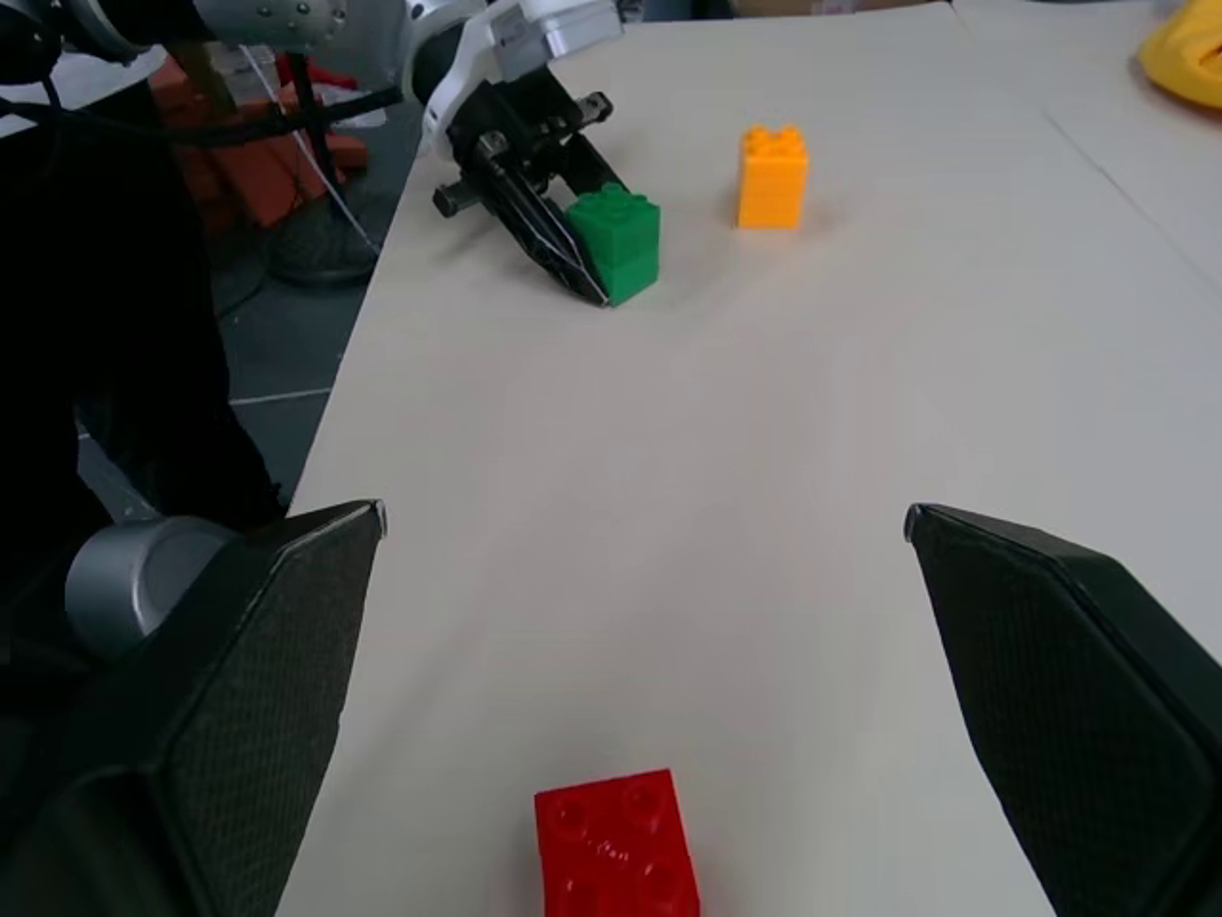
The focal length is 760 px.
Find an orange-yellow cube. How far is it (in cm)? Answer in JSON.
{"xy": [770, 176], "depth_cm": 35.8}
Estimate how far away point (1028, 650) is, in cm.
7.5
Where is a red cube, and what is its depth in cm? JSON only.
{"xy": [615, 841], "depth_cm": 15.1}
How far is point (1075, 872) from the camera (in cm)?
6.7
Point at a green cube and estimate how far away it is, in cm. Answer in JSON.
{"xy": [615, 239], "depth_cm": 31.9}
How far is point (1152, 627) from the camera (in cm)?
6.5
